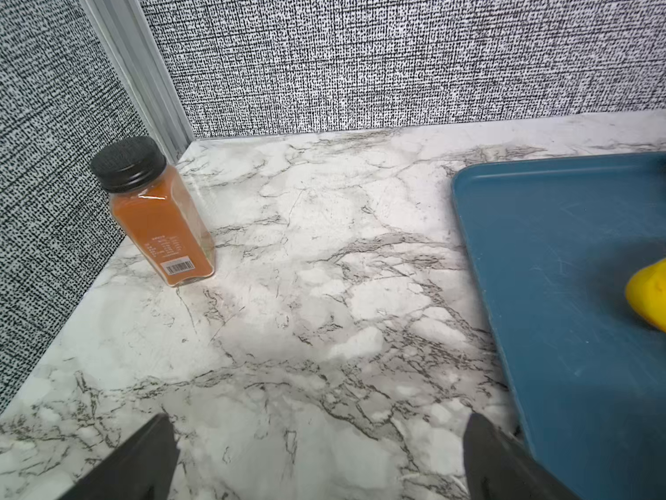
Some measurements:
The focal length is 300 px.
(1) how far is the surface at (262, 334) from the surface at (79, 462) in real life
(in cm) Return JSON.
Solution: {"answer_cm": 13.0}
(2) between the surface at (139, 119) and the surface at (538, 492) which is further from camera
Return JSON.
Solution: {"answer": "surface at (139, 119)"}
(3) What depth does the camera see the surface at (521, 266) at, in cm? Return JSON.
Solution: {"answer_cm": 22.9}
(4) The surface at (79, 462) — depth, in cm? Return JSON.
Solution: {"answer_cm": 16.6}
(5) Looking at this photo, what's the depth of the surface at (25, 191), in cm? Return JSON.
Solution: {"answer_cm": 26.4}
